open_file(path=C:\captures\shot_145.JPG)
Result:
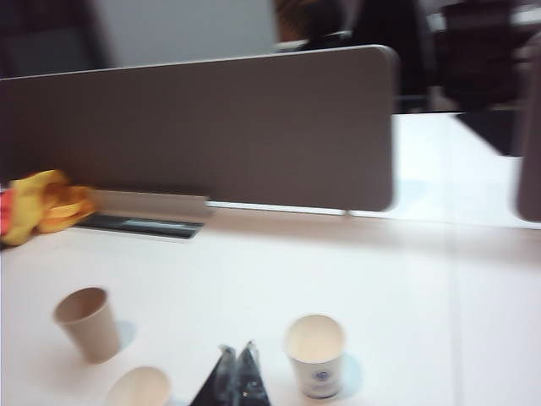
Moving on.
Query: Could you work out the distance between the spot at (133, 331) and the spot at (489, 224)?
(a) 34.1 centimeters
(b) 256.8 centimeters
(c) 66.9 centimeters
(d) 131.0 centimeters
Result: c
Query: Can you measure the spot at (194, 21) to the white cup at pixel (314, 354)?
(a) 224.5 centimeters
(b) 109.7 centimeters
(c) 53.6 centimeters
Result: a
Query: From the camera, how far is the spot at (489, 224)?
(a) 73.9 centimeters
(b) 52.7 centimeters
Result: a
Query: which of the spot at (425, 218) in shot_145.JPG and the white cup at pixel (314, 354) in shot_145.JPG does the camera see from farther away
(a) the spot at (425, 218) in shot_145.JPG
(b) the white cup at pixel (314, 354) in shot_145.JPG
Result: a
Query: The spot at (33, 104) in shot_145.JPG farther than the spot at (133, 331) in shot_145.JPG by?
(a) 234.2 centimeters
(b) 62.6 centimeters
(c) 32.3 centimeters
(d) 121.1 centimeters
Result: c
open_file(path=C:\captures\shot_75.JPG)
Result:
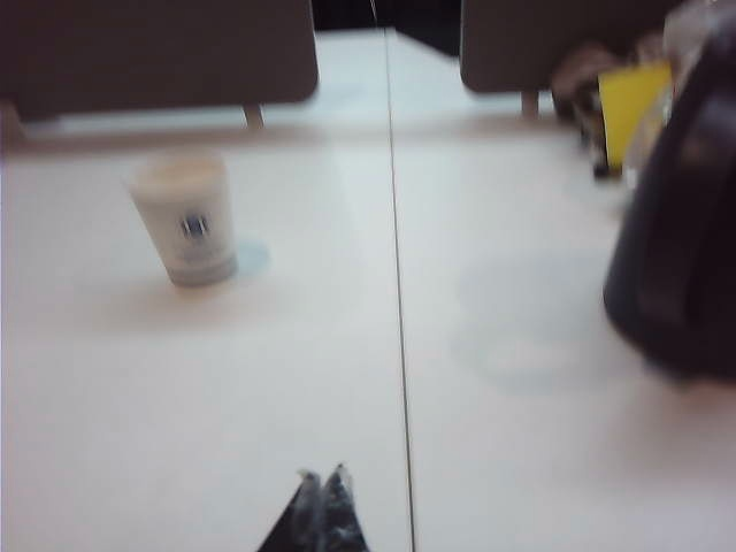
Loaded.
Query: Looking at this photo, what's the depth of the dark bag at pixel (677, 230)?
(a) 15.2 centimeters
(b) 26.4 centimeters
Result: b
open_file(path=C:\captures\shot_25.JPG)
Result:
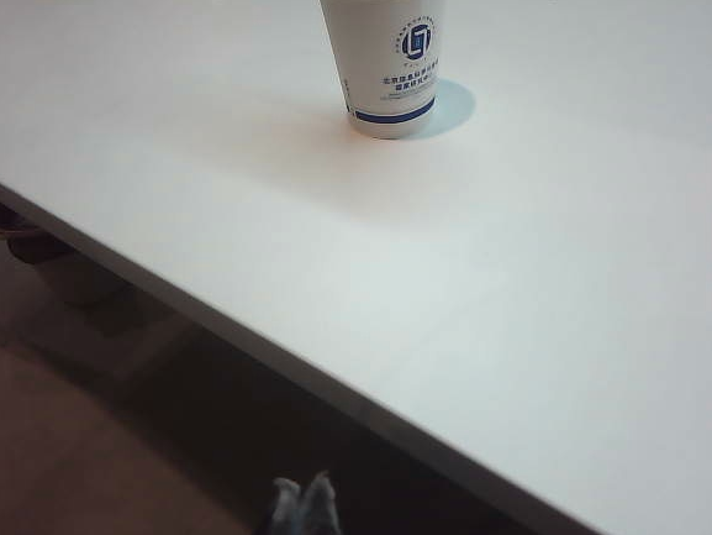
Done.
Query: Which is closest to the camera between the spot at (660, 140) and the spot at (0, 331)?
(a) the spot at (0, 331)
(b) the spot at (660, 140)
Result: b
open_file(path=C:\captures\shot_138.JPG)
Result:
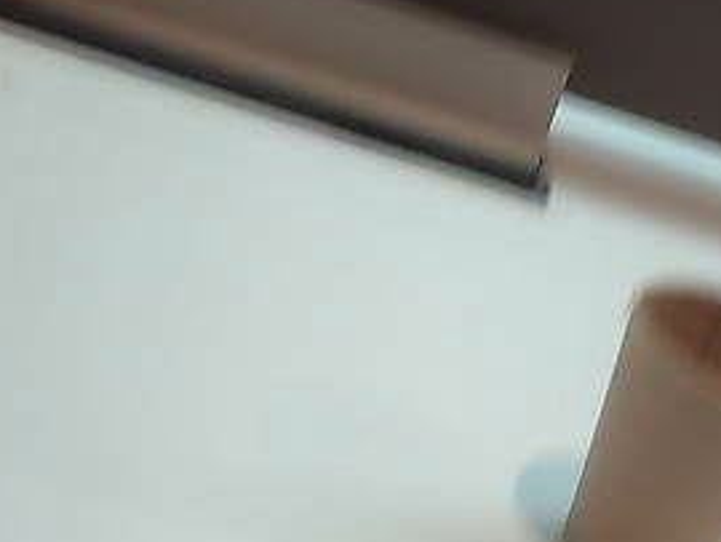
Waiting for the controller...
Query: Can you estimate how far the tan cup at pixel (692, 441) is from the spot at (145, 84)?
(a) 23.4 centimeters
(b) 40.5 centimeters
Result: b
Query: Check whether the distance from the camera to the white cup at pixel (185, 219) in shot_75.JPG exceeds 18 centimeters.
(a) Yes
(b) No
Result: a
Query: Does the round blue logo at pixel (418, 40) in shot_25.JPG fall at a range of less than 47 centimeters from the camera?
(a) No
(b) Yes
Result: b
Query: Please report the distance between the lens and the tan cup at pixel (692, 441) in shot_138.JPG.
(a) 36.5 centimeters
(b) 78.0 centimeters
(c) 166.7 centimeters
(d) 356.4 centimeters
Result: a
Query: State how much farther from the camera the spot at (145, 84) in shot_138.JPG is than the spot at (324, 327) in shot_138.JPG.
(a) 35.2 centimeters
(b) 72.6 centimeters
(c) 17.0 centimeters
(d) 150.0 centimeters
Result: c
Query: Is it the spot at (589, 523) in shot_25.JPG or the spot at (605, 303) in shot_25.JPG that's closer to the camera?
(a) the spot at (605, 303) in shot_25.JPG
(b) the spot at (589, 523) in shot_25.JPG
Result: b
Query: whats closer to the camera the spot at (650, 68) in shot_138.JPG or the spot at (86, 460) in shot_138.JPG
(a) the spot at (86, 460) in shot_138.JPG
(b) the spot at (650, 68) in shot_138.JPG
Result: a
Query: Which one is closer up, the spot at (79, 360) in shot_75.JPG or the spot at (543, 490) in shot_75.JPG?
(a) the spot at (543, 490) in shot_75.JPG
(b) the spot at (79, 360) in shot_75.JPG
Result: a
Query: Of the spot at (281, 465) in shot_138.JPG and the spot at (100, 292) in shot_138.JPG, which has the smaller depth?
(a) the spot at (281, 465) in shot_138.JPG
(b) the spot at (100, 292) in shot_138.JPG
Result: a
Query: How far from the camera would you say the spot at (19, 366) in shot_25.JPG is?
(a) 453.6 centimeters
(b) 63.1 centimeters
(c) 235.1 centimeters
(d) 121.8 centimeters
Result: d
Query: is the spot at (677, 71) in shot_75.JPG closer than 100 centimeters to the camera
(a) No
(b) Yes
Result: b
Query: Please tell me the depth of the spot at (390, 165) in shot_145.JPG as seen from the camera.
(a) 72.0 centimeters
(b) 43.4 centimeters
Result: a
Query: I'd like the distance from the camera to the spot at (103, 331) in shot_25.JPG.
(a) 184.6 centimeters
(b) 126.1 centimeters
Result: b
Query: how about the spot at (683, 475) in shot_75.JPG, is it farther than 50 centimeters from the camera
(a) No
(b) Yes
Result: a
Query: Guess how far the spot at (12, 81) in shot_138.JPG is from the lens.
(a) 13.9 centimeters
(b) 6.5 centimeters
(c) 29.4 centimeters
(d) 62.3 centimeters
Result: d
